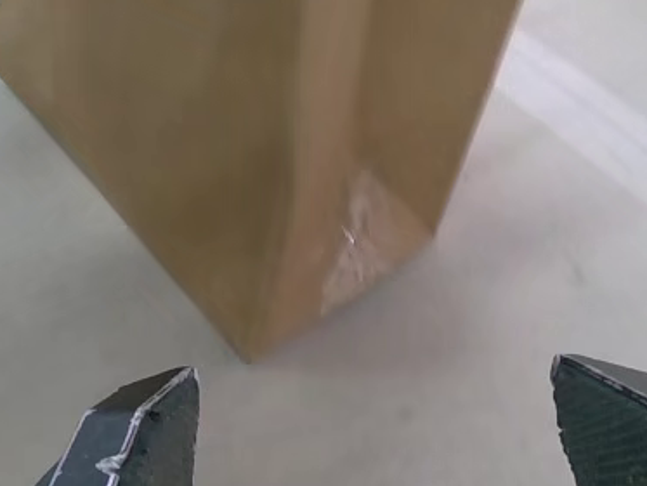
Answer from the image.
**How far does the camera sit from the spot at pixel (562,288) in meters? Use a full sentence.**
The spot at pixel (562,288) appears at a camera distance of 0.234 metres.

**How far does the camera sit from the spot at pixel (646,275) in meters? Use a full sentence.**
The spot at pixel (646,275) appears at a camera distance of 0.245 metres.

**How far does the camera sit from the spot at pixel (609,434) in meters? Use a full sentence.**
The spot at pixel (609,434) appears at a camera distance of 0.083 metres.

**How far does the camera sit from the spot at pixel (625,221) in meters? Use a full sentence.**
The spot at pixel (625,221) appears at a camera distance of 0.263 metres.

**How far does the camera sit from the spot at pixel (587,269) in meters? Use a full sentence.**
The spot at pixel (587,269) appears at a camera distance of 0.242 metres.

